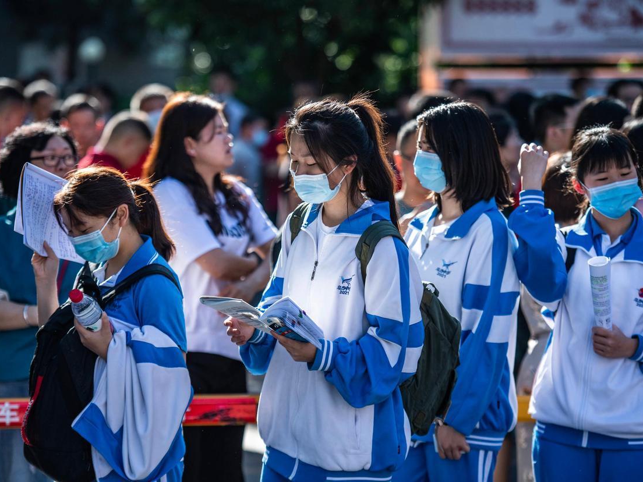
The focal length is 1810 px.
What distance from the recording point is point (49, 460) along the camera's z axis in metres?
6.05

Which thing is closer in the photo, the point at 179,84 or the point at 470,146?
the point at 470,146

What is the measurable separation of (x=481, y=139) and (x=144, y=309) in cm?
182

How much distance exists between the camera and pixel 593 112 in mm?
10773

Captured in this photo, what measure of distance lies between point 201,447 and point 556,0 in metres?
16.8

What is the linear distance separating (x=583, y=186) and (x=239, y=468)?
2.56 metres

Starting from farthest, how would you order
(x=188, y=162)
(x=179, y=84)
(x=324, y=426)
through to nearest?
(x=179, y=84), (x=188, y=162), (x=324, y=426)

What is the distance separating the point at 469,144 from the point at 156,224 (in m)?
1.37

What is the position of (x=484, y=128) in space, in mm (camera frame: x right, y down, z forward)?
(682, -470, 7535)

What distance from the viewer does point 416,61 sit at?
1314 inches

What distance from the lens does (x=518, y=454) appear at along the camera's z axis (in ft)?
32.2

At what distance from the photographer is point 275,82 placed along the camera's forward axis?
33.0m

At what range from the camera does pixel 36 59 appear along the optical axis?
6375cm

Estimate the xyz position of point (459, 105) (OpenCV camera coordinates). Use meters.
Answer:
(0.58, -0.57, 7.60)

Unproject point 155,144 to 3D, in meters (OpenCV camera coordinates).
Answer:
(-0.86, -0.50, 9.40)

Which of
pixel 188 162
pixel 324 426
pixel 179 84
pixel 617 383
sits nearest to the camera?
pixel 324 426

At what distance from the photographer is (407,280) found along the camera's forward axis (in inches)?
236

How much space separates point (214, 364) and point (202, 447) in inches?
16.5

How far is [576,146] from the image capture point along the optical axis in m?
7.80

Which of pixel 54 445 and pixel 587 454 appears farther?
pixel 587 454

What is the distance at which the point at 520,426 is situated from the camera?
9641 millimetres

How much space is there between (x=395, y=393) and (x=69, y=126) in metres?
8.73

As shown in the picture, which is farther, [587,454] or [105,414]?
[587,454]
